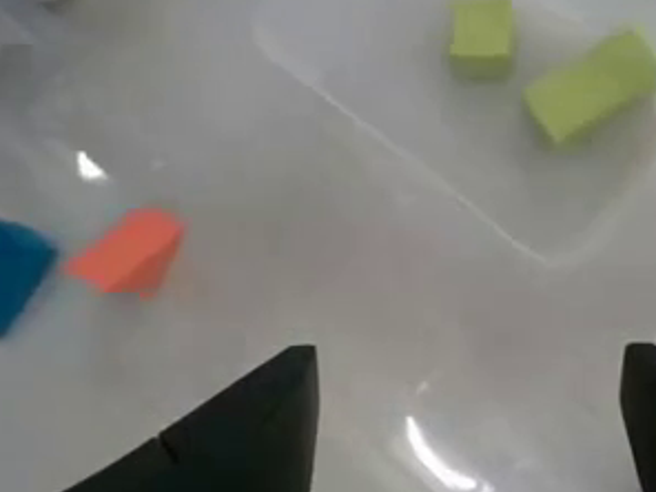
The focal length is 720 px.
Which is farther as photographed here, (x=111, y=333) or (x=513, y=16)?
(x=111, y=333)

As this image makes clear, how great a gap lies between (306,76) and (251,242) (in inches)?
3.73

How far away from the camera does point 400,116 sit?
1.248 ft

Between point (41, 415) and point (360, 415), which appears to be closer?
point (360, 415)

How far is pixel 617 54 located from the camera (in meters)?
0.321

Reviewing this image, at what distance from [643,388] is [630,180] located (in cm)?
27.5

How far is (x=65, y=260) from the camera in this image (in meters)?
0.426

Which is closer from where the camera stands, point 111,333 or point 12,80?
point 111,333

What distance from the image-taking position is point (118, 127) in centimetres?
42.7

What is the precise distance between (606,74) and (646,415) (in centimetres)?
26.3

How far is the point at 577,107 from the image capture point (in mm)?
322

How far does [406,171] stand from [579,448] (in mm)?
163

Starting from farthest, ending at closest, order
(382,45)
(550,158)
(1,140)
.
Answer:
(1,140) > (382,45) > (550,158)

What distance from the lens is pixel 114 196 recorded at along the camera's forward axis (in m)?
0.423

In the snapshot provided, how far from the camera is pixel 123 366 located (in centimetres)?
40.7

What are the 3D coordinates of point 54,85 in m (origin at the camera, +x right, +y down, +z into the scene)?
(-0.157, -0.093, 0.443)

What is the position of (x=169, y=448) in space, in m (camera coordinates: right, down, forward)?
(-0.016, 0.020, 0.074)

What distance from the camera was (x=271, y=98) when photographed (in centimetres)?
40.3

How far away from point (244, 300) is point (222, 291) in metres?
0.014

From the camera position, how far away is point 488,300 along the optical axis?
355 mm

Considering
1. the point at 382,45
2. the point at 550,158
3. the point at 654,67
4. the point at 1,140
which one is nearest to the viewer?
the point at 654,67

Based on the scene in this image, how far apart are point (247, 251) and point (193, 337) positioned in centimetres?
5.4

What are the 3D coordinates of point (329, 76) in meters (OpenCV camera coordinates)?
(0.002, -0.091, 0.395)
